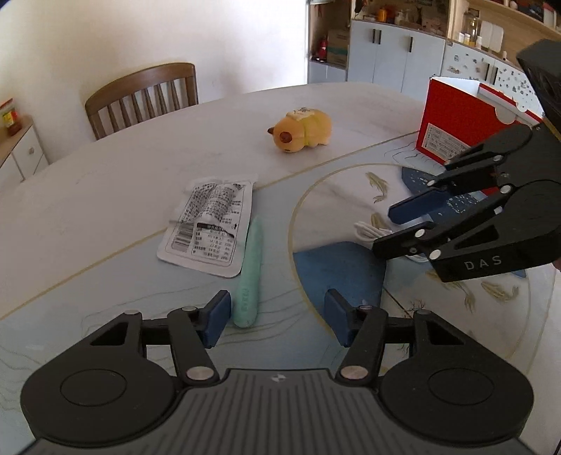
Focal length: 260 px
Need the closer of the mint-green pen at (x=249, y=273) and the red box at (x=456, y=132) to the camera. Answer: the mint-green pen
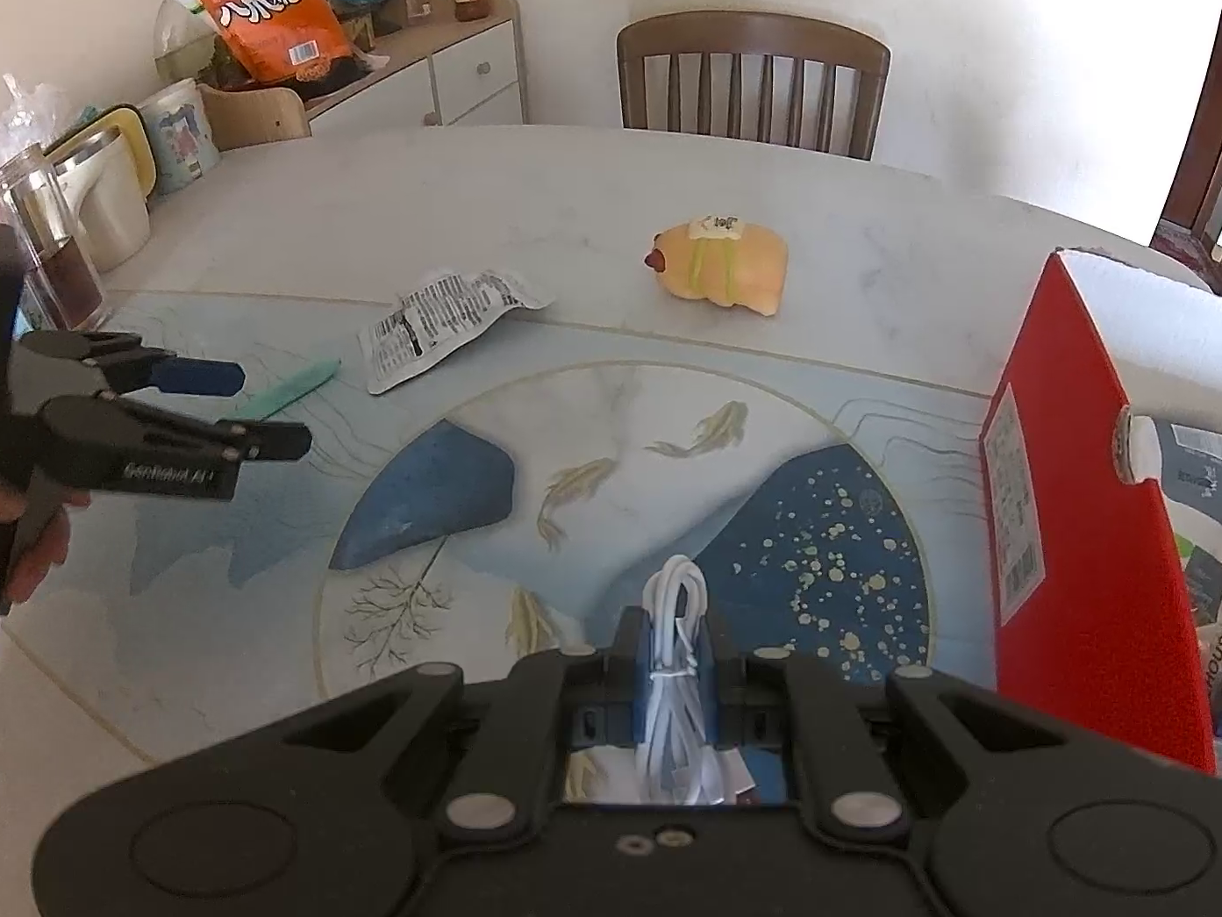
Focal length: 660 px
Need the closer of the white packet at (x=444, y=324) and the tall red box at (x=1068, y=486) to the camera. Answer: the tall red box
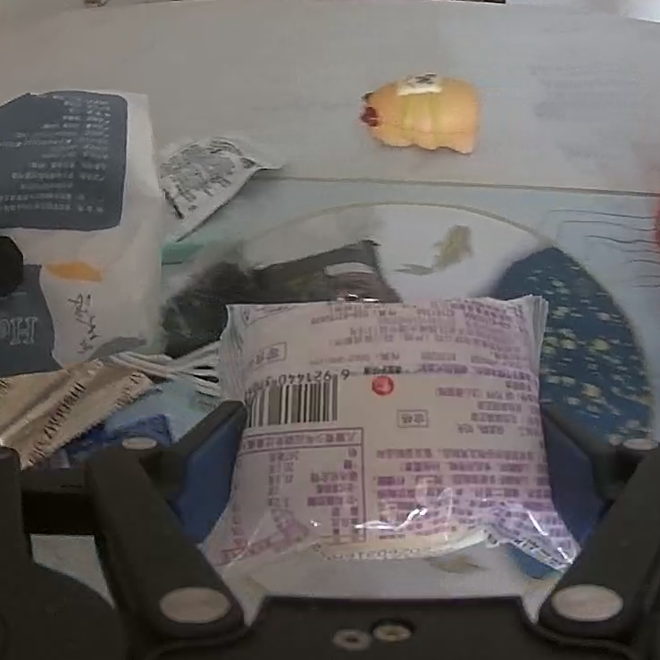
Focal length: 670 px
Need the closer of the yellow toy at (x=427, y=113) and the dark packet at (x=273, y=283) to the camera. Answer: the dark packet
